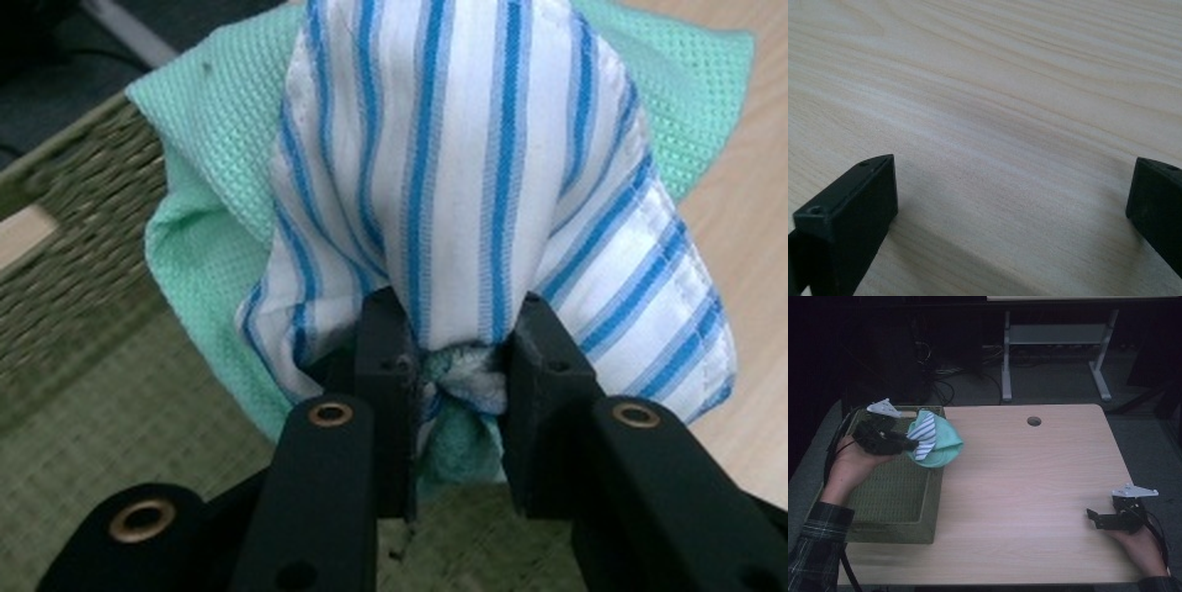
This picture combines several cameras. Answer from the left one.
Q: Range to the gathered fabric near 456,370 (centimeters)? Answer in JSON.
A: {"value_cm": 9.1}
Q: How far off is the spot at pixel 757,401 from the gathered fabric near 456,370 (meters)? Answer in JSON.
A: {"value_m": 0.280}
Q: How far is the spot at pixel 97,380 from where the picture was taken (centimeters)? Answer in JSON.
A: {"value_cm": 32.6}
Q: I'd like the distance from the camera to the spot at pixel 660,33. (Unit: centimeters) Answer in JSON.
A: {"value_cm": 11.7}
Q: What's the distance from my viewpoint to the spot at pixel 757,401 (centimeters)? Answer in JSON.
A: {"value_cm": 29.1}
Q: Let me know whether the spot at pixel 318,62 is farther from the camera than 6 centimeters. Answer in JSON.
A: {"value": true}
